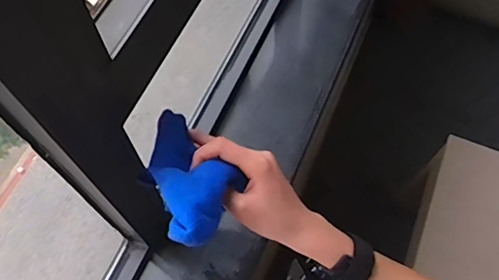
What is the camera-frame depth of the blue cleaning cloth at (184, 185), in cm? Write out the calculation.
Edge pixels: (162, 112), (243, 190)
Actual size across the line of sight ≈ 10.6 cm
Apparent size = √((243 - 162)² + (190 - 112)²) = 112 px
Focal length ≈ 470 px
Distance from the camera = focal length · actual size / apparent size = 470 · 10.6 / 112 = 44.5 cm
